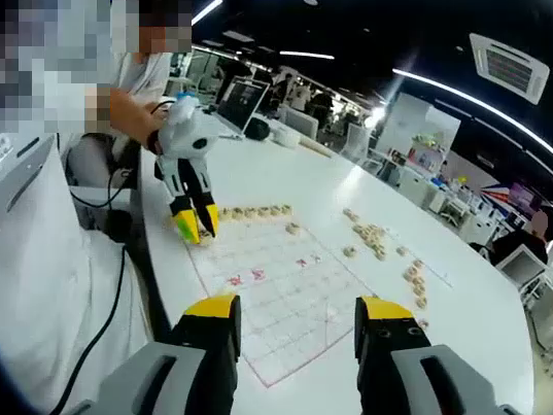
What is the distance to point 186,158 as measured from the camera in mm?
306

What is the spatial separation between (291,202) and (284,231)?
0.134 metres

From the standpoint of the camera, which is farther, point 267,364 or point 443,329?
point 443,329

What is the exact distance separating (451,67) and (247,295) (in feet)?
12.890

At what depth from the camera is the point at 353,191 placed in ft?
2.652

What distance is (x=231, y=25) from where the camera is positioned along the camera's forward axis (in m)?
3.659

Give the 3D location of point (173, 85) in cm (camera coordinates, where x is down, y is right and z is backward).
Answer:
(-283.8, -254.2, -418.5)

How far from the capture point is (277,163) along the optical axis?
783mm

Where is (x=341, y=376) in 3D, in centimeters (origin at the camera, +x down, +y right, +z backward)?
(20.0, 6.9, -18.9)

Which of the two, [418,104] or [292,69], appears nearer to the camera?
[418,104]

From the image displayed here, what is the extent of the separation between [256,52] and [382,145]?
4.049m

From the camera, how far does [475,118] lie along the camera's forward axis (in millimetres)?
3231

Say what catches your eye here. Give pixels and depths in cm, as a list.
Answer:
- desk [458, 308]: 33.4 cm

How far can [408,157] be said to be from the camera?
3457 mm

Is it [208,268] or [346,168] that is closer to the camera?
[208,268]

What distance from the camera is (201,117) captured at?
10.70 inches

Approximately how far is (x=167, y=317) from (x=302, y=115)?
174.1 cm

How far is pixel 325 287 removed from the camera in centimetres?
32.0
